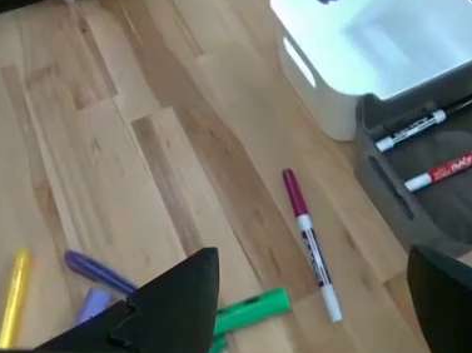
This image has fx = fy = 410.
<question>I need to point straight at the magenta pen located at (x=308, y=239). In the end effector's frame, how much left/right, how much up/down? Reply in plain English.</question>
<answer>The alignment correction needed for the magenta pen located at (x=308, y=239) in the gripper's frame is 1.3 cm to the right and 10.0 cm down.</answer>
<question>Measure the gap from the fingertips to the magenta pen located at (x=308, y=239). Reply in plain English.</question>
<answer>About 23.3 cm from the magenta pen located at (x=308, y=239).</answer>
